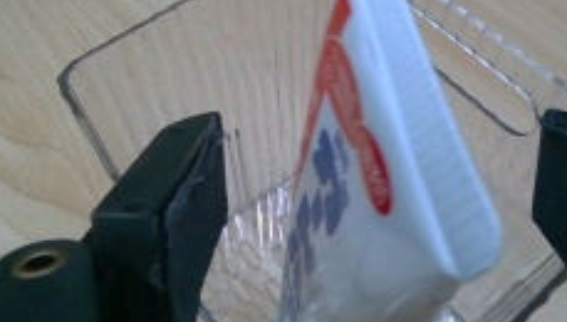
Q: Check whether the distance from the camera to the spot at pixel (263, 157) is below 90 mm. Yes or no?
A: no
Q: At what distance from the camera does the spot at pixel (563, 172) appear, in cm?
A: Roughly 8.4 cm from the viewpoint.
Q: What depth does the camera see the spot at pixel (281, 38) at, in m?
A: Close to 0.174 m.
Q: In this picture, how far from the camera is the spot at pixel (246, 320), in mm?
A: Depth: 206 mm.
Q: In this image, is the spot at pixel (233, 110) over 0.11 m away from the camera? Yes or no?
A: yes
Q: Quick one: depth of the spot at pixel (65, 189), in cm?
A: Roughly 24.0 cm.
